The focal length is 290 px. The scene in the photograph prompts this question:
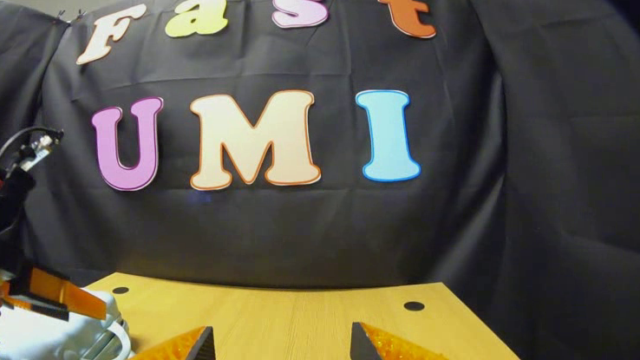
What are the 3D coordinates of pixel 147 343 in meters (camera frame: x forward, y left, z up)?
(0.411, 0.360, -0.391)

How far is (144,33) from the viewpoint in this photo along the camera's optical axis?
78.1cm

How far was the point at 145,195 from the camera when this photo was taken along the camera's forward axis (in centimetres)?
73.3

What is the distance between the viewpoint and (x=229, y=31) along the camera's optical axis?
81.2cm

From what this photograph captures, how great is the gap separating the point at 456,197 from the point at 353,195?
340mm

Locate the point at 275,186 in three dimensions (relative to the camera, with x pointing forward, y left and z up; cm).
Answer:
(76.4, 12.3, -2.1)

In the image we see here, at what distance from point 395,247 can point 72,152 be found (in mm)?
1182

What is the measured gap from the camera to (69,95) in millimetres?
721

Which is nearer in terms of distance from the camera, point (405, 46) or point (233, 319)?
point (233, 319)

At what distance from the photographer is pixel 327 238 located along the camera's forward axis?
0.770 metres

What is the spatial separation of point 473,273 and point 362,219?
0.481 meters

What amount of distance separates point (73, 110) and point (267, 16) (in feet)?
2.745

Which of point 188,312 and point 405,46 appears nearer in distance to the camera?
point 188,312

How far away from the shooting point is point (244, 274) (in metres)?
0.758

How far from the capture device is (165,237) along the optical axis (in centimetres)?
74.0

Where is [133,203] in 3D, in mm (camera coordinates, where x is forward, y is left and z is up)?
(730, 580, -70)

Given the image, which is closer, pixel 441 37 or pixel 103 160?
pixel 103 160

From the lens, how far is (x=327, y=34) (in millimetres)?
831

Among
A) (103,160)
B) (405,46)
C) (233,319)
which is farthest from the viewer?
(405,46)

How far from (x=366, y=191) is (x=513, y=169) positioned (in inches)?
21.36

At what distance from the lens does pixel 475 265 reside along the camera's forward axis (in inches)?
31.89

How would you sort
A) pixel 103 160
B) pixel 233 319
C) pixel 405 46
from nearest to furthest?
1. pixel 233 319
2. pixel 103 160
3. pixel 405 46

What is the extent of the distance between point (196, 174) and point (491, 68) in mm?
1106
